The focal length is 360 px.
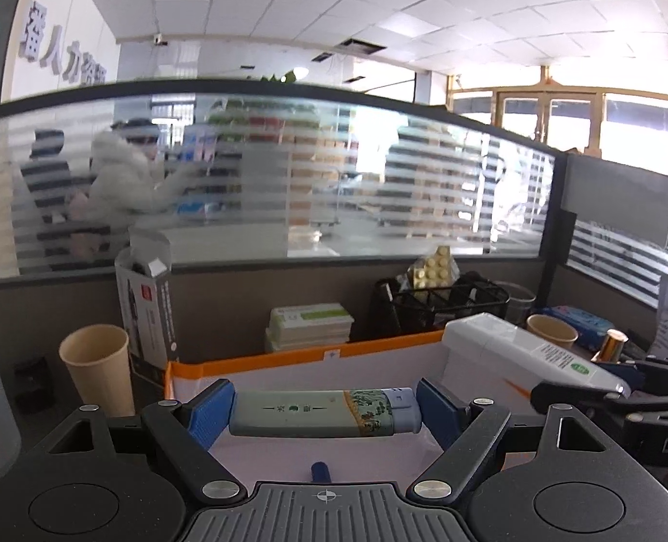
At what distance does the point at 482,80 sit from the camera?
4388 millimetres

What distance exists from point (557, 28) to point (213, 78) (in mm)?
3679

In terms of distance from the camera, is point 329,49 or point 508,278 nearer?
point 508,278

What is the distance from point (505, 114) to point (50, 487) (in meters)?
5.235

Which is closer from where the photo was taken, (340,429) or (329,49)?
(340,429)

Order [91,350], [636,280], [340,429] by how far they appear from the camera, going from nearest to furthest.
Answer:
[340,429]
[91,350]
[636,280]

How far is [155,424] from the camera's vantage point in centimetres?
7.7

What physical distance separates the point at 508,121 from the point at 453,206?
4.642 meters

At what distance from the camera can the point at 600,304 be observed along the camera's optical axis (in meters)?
0.532

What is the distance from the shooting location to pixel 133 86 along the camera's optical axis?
1.031 ft

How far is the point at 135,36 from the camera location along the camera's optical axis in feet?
10.755

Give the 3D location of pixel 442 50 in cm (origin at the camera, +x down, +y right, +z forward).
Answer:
(-288.7, 139.9, 390.5)

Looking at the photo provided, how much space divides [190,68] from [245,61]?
0.744 metres

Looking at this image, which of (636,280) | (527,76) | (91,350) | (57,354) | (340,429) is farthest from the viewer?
(527,76)

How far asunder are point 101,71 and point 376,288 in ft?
13.592

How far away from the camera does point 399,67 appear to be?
4868mm

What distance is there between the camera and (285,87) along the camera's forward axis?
1.245ft

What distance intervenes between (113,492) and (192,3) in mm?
4057

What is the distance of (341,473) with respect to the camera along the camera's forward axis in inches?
11.11

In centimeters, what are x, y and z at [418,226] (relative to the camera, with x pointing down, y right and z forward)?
(-6.5, 12.1, 50.9)

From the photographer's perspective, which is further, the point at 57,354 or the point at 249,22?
the point at 249,22

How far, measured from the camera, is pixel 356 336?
50.4 centimetres

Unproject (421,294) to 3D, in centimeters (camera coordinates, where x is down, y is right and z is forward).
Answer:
(3.2, 12.2, 49.2)
